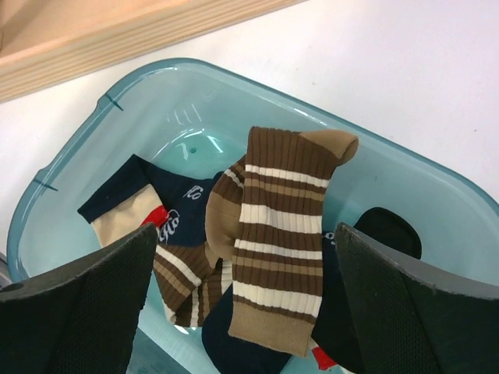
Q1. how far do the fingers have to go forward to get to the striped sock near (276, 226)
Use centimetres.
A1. 5.0 centimetres

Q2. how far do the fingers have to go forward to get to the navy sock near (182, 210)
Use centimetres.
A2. 9.2 centimetres

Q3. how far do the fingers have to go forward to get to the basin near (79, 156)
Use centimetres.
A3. 12.9 centimetres

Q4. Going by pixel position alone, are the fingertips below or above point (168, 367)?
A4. above

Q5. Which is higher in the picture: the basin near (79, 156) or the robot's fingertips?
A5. the basin near (79, 156)

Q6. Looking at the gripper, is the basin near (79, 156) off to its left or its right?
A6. left

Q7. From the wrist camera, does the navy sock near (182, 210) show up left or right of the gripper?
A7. left

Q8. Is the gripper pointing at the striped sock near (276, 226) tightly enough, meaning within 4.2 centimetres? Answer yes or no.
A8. no

